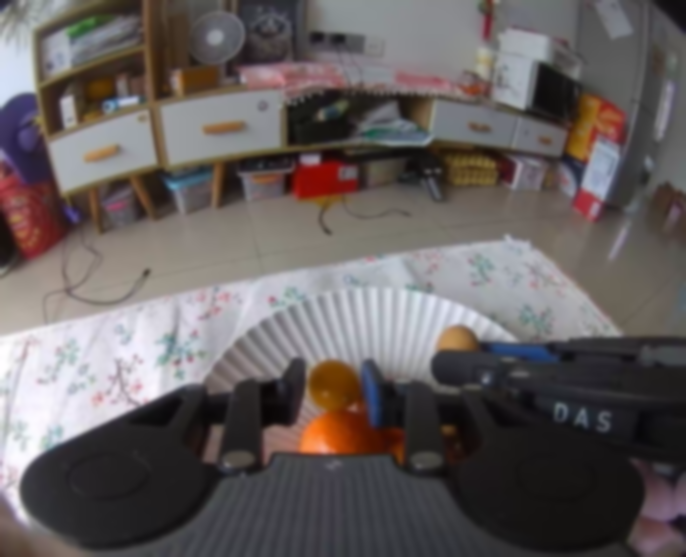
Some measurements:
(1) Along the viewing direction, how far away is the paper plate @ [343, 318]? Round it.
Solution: About 20 cm
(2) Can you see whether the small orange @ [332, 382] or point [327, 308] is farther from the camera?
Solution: Point [327, 308]
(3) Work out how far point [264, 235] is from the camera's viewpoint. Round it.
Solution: About 92 cm
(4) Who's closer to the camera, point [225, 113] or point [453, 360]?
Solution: Point [453, 360]
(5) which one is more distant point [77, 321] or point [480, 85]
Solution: Point [480, 85]
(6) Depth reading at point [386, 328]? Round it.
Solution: About 20 cm
